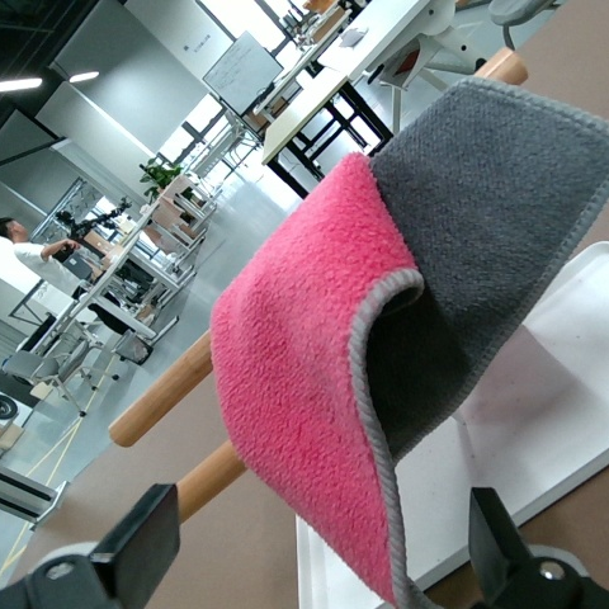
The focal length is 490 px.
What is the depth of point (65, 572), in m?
0.10
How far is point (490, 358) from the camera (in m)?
0.17
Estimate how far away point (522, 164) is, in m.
0.16
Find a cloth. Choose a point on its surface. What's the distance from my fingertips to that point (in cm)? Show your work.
Where the fingertips would meet: pixel (325, 495), depth ≈ 16.4 cm
Cloth: pixel (326, 331), depth ≈ 14.2 cm
Ahead = object depth - fingertip depth = 14.2 - 16.4 = -2.2 cm
Right of the fingertips ≈ 0.2 cm
Down from the fingertips ≈ -5.6 cm
Distance = sqrt(ahead^2 + right^2 + down^2) = sqrt((-2.2)^2 + 0.2^2 + (-5.6)^2) = 6.0 cm
